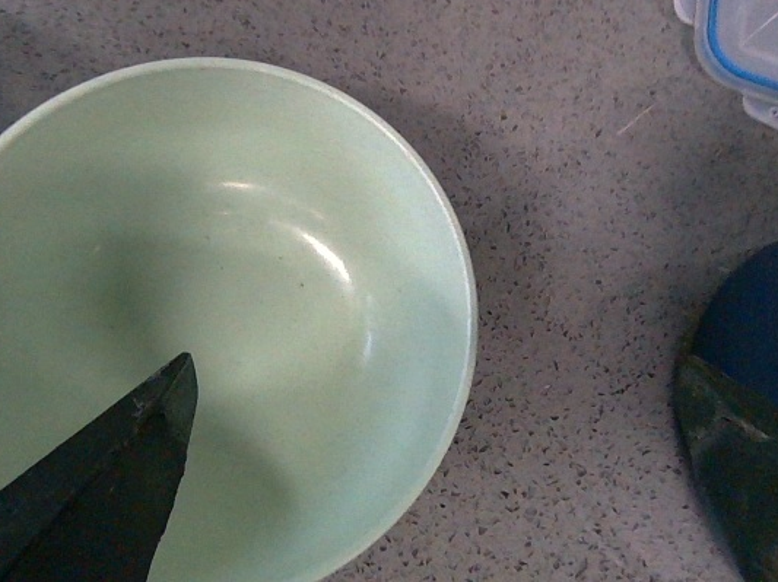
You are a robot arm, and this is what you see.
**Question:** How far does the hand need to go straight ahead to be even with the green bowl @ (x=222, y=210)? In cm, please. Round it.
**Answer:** roughly 9 cm

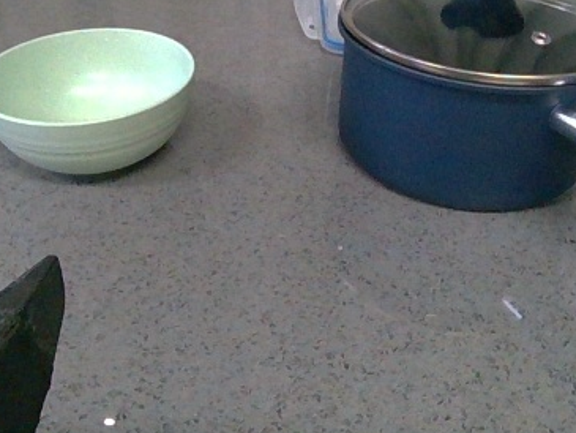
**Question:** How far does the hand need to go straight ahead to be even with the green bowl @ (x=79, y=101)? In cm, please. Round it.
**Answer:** roughly 32 cm

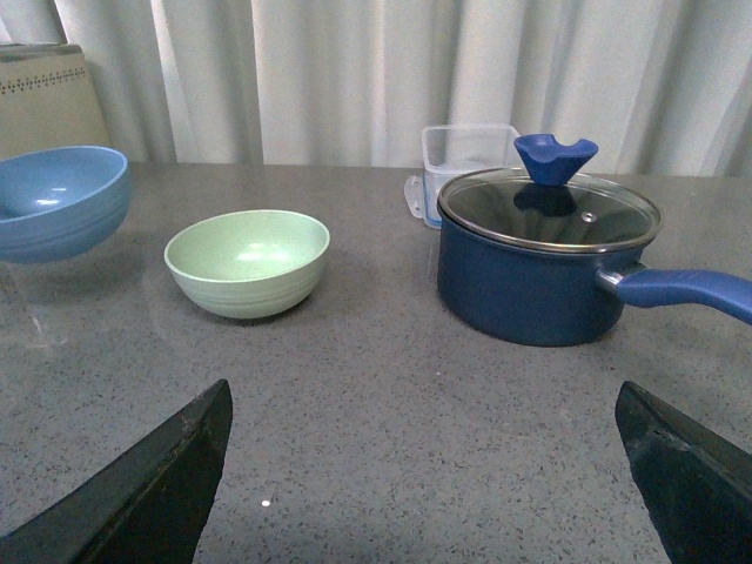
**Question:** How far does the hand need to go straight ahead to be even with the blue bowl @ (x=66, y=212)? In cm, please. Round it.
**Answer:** roughly 26 cm

